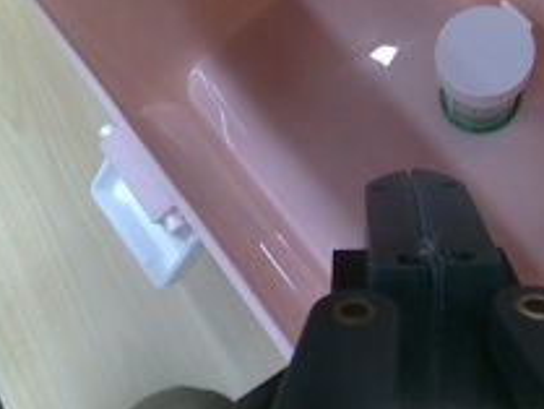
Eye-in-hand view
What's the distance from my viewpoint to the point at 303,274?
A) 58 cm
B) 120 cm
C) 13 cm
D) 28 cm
D
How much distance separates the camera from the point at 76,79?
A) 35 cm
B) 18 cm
A
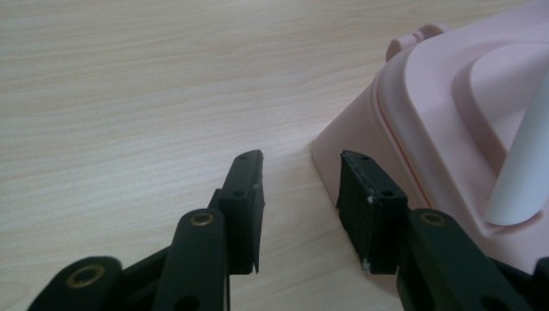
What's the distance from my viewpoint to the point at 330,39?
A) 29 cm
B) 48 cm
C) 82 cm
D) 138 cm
A
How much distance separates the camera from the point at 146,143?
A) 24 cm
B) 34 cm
A
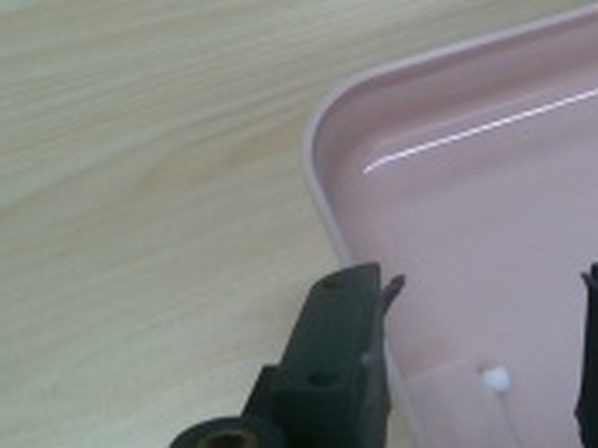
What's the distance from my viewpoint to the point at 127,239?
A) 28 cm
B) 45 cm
A
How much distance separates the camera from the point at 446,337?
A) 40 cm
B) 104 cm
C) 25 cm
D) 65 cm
C
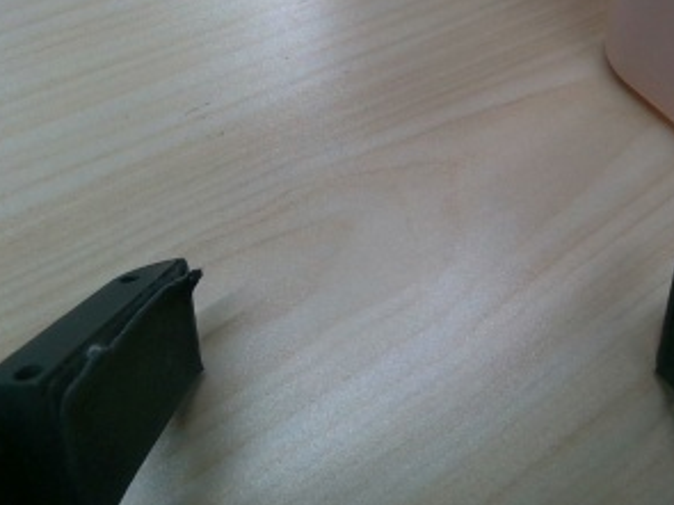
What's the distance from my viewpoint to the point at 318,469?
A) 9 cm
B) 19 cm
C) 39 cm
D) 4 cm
A
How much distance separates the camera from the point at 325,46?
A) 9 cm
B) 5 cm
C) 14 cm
C
